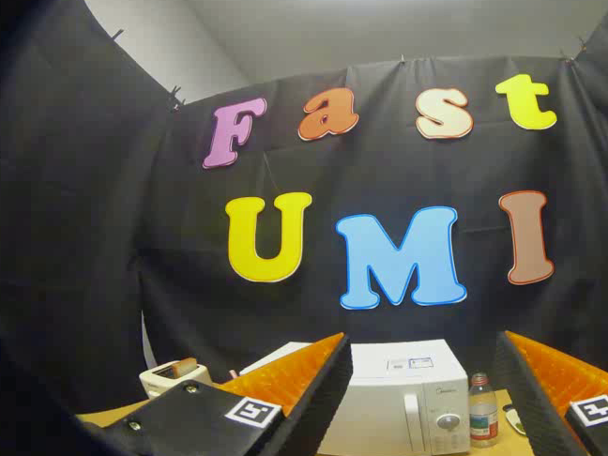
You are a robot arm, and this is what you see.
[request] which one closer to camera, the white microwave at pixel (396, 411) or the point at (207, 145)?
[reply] The white microwave at pixel (396, 411)
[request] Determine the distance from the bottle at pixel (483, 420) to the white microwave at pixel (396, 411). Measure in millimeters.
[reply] Approx. 159 millimeters
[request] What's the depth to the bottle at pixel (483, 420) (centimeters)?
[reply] Approx. 36.8 centimeters
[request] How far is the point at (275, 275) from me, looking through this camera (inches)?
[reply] Approx. 36.9 inches
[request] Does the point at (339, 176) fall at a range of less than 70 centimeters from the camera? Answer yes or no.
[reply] No
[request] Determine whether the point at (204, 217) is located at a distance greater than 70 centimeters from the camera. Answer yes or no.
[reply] Yes
